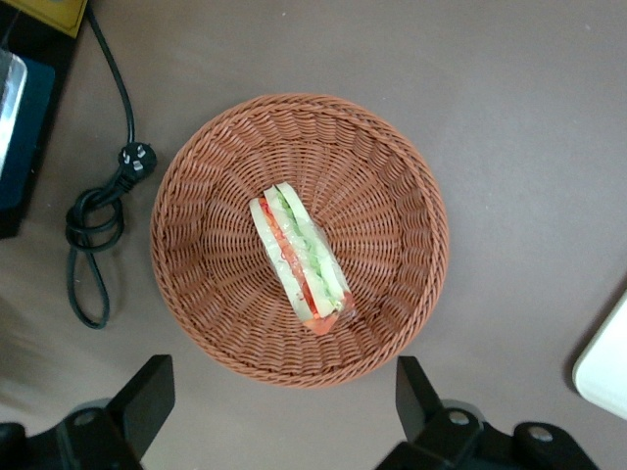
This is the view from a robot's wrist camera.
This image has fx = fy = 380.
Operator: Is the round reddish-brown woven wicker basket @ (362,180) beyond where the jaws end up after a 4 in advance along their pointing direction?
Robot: Yes
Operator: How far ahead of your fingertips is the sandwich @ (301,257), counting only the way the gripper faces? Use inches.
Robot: 6.7 in
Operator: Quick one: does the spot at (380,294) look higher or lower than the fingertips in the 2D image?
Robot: Higher
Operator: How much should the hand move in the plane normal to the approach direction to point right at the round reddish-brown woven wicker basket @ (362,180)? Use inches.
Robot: Right: 2.4 in, then up: 2.9 in
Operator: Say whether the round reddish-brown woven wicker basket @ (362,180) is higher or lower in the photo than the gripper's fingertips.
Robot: Higher
